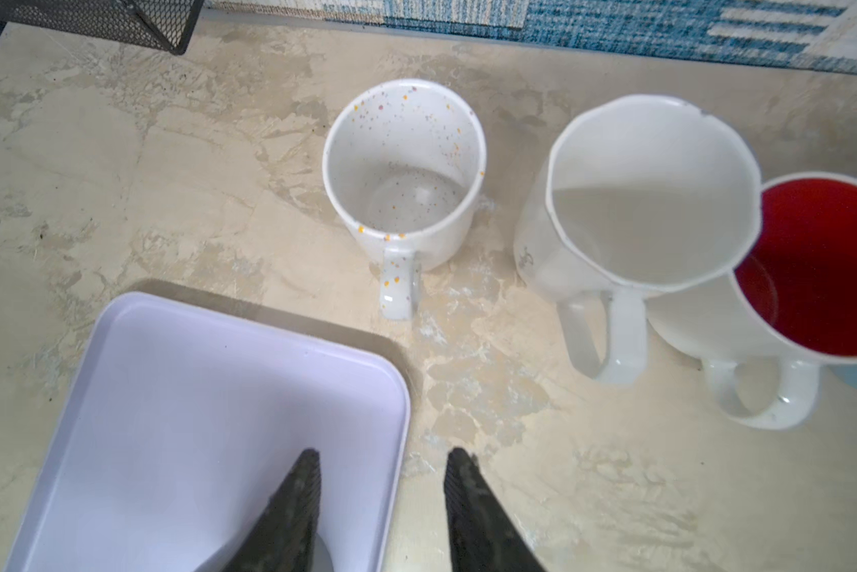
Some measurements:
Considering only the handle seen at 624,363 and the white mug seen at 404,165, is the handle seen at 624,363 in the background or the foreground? the foreground
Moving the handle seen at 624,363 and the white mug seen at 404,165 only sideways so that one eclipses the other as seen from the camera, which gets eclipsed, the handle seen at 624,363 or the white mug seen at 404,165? the white mug
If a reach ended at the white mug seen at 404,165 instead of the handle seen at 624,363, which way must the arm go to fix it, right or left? right
